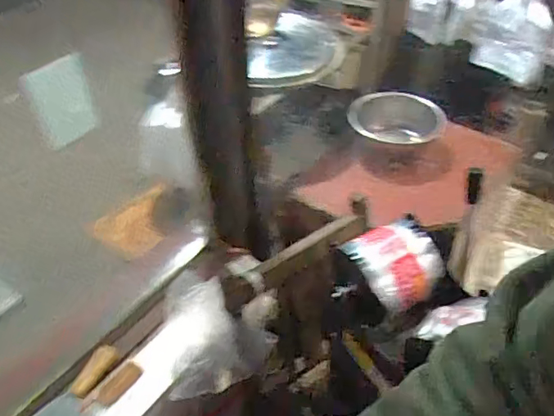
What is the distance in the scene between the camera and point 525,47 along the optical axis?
6.485ft

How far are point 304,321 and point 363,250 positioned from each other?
335mm

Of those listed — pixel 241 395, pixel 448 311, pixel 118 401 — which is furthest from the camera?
pixel 241 395

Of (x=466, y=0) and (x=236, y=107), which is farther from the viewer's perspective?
(x=466, y=0)

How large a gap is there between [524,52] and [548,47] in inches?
3.24

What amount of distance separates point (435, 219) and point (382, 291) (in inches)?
23.11

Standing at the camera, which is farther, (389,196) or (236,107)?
(389,196)

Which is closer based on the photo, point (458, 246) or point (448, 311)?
point (448, 311)

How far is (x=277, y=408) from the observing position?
1.138 m

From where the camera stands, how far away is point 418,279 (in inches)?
33.51

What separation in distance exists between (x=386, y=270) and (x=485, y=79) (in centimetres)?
147.1

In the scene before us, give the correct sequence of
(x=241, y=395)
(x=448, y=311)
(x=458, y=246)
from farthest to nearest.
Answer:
(x=458, y=246), (x=241, y=395), (x=448, y=311)

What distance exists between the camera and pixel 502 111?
6.802 ft

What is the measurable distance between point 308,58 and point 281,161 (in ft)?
0.871

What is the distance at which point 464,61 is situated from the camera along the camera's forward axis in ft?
6.700

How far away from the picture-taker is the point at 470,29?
199.5cm

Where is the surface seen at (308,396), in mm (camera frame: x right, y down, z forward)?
(71, 418, 1143)

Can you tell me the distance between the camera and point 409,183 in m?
1.264

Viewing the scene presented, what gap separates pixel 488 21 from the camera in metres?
1.992

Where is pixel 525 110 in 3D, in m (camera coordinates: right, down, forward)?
(1.012, -0.394, 2.084)

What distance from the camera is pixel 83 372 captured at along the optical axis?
3.008 ft

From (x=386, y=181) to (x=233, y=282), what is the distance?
54.8cm

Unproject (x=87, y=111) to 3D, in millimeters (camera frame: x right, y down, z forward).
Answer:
(-273, -139, 748)
